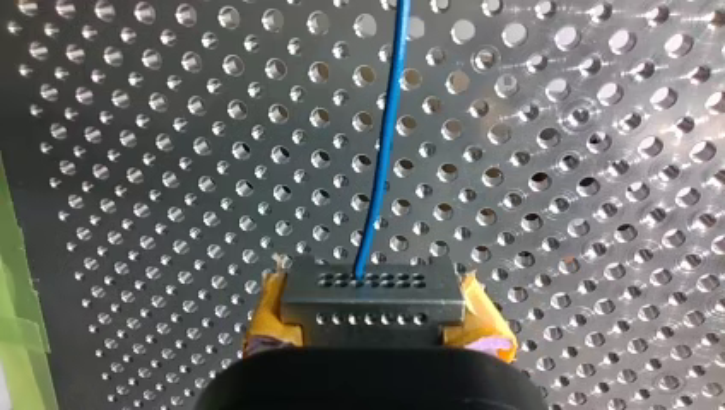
distance from the perforated table seen at column 597, row 171 to the point at column 548, row 180 is roughly 2 centimeters
The distance between the lens and the perforated table seen at column 597, row 171 is 22 centimeters.
The camera is separated from the point at column 597, row 349 by 26 centimeters.
The point at column 291, row 200 sits 26 centimeters from the camera.
